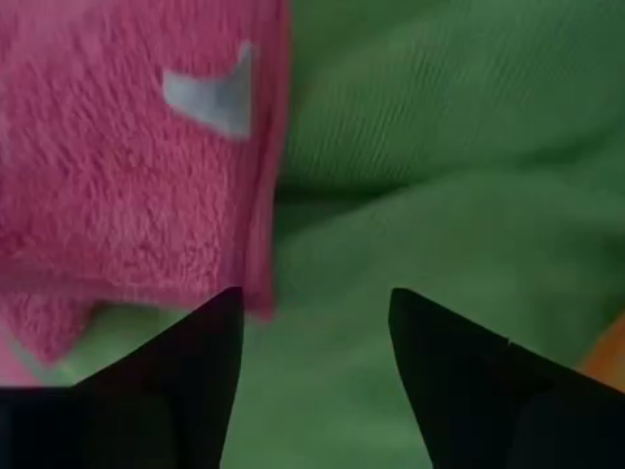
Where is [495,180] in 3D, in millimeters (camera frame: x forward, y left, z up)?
(124, -52, 15)

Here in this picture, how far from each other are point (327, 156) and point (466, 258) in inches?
2.00

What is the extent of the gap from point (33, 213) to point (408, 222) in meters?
0.124

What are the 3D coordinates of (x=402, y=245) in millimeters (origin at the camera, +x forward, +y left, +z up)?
(124, -26, -3)

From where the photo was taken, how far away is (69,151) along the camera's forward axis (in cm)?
13.6

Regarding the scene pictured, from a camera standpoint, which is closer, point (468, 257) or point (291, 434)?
point (468, 257)

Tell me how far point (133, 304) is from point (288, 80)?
0.280ft

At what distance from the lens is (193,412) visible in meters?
0.062

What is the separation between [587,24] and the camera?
0.349 feet

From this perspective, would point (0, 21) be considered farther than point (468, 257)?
Yes

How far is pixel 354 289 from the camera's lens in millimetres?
130

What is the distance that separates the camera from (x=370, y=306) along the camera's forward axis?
13.4 cm

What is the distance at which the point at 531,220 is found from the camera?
0.122 meters

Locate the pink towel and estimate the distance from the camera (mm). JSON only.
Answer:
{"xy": [63, 143], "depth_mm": 136}

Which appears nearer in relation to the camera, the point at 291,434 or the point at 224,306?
the point at 224,306

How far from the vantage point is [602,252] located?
4.87 inches

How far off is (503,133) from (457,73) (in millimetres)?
21

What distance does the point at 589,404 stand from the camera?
1.94 inches
